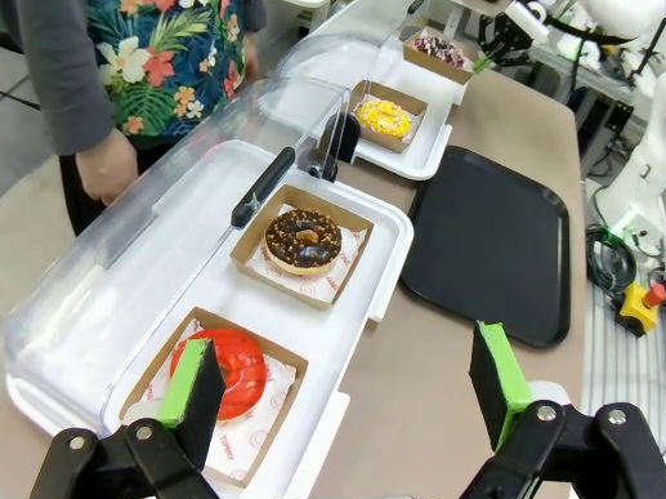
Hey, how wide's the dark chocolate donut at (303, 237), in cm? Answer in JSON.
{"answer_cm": 9.1}

